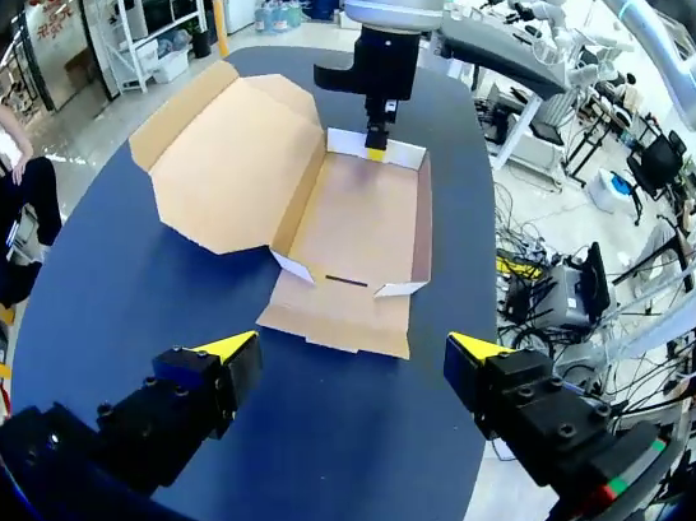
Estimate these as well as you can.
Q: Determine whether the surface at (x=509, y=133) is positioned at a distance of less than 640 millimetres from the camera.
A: No.
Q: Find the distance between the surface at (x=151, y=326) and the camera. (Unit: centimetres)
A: 23.2
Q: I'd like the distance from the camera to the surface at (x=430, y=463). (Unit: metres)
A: 0.200
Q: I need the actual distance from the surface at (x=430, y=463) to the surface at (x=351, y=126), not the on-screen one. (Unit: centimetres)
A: 46.7
